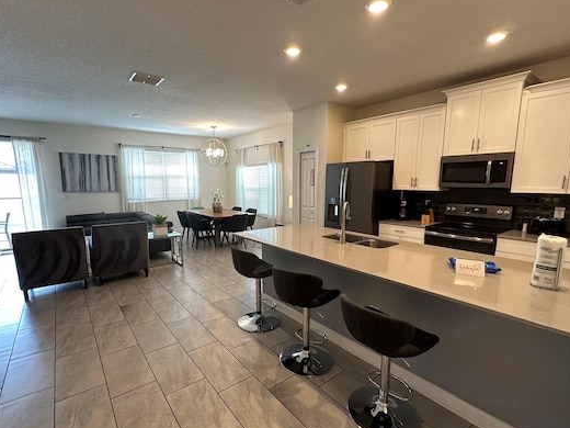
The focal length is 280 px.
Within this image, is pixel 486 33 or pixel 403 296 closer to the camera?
pixel 403 296

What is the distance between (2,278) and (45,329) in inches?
100

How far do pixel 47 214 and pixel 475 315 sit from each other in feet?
26.1

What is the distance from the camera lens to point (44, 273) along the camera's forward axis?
3499mm

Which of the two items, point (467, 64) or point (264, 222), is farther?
point (264, 222)

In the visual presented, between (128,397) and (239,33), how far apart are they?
119 inches

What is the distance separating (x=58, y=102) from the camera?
14.7ft

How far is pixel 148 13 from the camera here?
2.14 meters

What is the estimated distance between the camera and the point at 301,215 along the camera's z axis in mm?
5364

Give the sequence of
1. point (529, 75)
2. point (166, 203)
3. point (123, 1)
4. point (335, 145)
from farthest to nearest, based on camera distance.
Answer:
1. point (166, 203)
2. point (335, 145)
3. point (529, 75)
4. point (123, 1)

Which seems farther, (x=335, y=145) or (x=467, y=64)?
(x=335, y=145)

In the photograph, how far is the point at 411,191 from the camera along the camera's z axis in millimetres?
4363

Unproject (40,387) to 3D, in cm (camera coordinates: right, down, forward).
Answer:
(-183, 130, 194)

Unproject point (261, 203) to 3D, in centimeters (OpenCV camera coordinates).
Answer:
(-67, -26, 763)

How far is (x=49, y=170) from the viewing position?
6.15m

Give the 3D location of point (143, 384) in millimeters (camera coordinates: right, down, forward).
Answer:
(-1076, 1293, 1995)

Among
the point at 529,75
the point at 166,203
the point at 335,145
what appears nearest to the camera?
the point at 529,75

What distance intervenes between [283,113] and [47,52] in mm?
3611

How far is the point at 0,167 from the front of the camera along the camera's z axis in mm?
5705

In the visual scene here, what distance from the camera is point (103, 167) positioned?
6.80m

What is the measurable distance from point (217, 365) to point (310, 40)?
9.73 ft

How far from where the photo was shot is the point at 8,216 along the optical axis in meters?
5.78

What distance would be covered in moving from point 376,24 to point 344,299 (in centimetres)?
221
